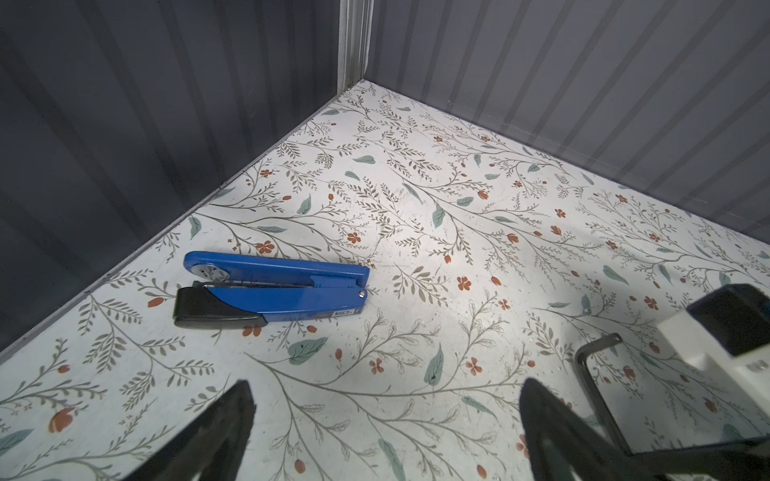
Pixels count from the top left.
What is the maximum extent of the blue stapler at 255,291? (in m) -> 0.142 m
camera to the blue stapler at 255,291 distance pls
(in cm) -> 21.7 cm
